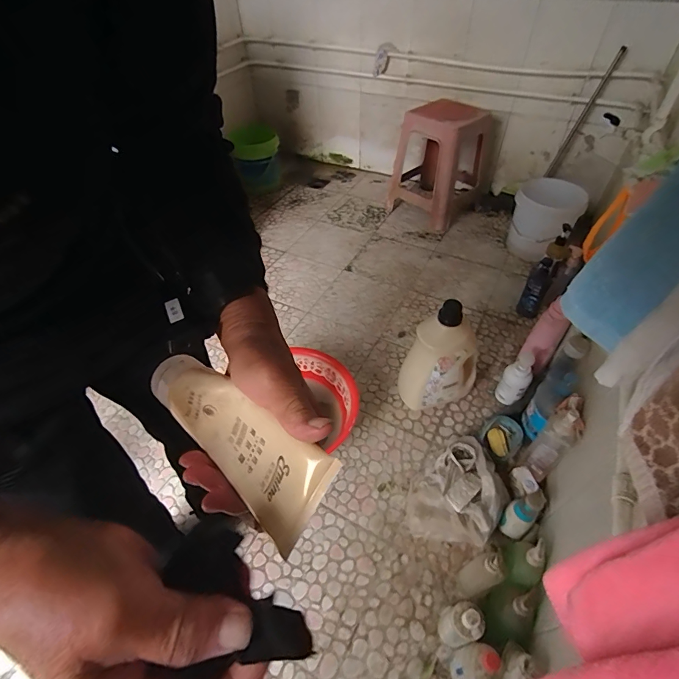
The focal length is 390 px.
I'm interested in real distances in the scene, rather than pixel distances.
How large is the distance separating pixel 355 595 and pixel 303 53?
2369 mm

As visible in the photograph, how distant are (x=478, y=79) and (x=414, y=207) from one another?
25.60 inches

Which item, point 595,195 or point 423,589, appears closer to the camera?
point 423,589

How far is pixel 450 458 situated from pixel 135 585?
3.114 feet

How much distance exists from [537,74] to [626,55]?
0.323 metres

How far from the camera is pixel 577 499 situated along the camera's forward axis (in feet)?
2.848

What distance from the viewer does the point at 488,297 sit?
5.200ft

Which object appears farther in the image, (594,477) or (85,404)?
(594,477)

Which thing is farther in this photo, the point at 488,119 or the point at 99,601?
the point at 488,119

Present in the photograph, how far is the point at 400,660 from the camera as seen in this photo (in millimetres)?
803

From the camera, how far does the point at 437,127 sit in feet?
5.405

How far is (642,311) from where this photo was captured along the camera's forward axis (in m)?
0.305

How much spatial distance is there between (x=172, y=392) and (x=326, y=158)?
243.0 centimetres

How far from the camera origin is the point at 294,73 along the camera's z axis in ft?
7.150

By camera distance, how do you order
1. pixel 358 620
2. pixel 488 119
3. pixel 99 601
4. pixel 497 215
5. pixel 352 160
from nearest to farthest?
pixel 99 601
pixel 358 620
pixel 488 119
pixel 497 215
pixel 352 160

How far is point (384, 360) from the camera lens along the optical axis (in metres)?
1.356

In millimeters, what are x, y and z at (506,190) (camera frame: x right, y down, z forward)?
(860, -769, 2007)

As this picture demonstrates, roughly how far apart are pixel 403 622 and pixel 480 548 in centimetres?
24.1

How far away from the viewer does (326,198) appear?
7.257 ft

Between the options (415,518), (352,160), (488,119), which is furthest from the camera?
(352,160)

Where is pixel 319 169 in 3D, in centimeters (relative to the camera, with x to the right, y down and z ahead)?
(-12.8, -106.8, 244.6)

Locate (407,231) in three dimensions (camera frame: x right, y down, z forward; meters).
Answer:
(0.334, -0.531, 1.909)

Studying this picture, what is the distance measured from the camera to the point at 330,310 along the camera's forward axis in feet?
5.155
